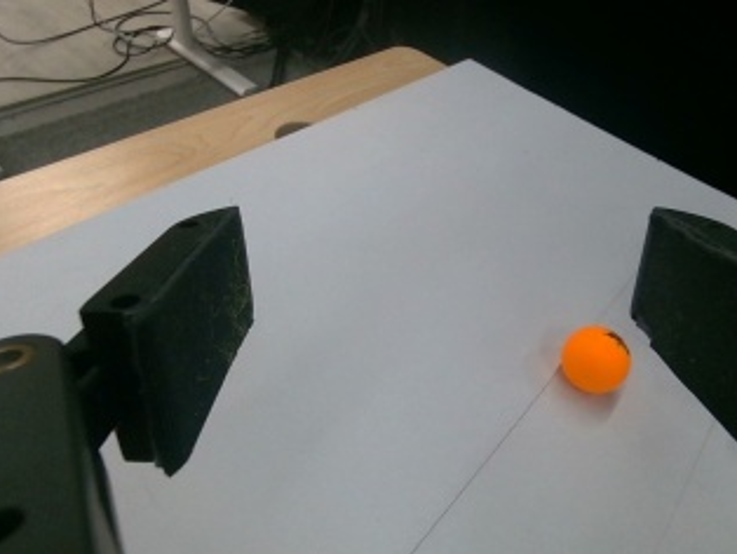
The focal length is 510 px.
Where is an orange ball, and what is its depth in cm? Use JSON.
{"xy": [594, 350], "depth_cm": 29.4}
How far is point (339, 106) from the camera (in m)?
0.542
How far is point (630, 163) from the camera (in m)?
0.518
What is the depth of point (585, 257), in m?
0.407
